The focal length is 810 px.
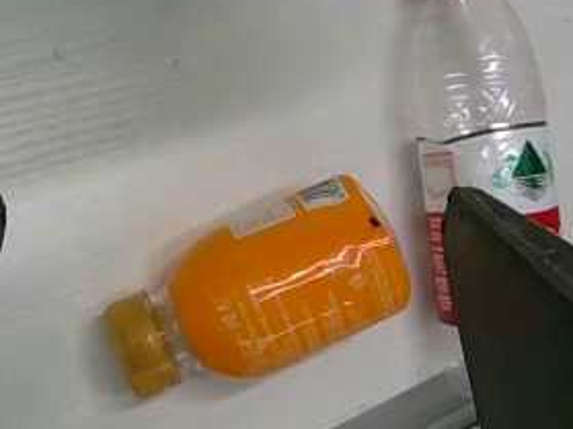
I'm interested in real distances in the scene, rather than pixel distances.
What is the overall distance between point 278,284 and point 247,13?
136mm

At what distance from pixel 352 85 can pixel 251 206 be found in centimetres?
8.2

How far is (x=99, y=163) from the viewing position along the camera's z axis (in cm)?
34.1

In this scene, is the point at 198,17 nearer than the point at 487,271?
No

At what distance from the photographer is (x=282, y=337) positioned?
317mm

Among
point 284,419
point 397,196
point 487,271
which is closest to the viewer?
point 487,271

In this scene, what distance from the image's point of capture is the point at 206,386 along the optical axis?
366 mm

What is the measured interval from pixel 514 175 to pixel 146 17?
0.597 feet

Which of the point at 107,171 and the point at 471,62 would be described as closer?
the point at 107,171

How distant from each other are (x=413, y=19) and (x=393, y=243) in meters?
0.150

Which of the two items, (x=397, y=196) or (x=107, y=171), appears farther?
(x=397, y=196)

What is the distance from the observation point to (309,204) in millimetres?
330

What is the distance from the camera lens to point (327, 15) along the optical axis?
1.292ft

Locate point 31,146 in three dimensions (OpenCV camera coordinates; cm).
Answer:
(-10.5, -2.8, 32.7)

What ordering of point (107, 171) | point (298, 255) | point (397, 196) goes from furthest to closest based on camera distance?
1. point (397, 196)
2. point (107, 171)
3. point (298, 255)

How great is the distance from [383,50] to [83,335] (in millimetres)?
202

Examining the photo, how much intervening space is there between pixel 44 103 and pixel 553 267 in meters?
0.267

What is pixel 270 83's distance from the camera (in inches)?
14.93

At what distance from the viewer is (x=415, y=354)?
42.0 centimetres

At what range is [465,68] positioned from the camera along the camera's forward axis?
38.8 cm

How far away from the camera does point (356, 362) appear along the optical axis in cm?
40.3

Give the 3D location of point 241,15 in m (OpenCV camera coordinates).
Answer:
(-0.021, -0.094, 0.372)

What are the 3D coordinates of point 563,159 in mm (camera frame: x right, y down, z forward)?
(159, -33, 471)
